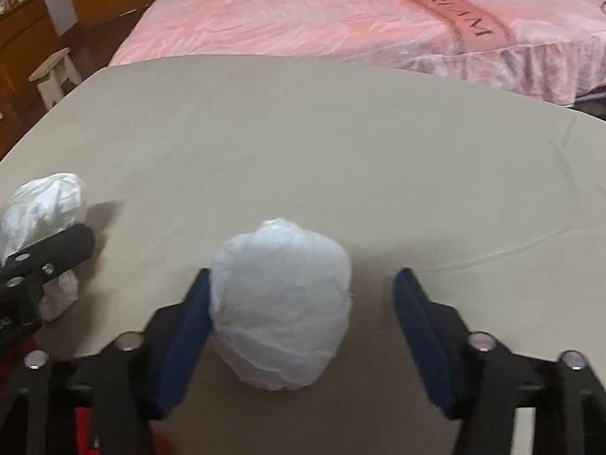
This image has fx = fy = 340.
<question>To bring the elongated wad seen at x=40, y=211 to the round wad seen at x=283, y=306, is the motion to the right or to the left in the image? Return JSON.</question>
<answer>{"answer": "right"}</answer>
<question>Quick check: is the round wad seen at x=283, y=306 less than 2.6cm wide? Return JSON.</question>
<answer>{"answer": false}</answer>
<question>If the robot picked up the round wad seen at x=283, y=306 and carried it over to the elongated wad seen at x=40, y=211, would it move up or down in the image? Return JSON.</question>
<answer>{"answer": "up"}</answer>
